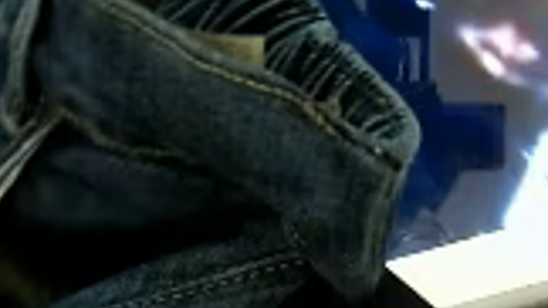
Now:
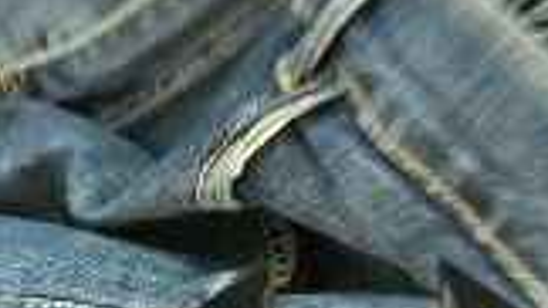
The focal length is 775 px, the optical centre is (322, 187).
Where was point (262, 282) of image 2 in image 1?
on the gripper
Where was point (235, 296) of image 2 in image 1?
on the gripper
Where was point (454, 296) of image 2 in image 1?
on the gripper
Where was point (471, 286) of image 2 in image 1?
on the gripper
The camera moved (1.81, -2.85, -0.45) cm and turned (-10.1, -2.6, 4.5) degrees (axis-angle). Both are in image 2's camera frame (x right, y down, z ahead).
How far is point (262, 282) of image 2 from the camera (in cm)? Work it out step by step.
In image 1: it moves with the camera, so can't triangulate
Depth by eye ≈ 15.1 cm
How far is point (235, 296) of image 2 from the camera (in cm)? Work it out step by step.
In image 1: it moves with the camera, so can't triangulate
Depth by eye ≈ 14.4 cm
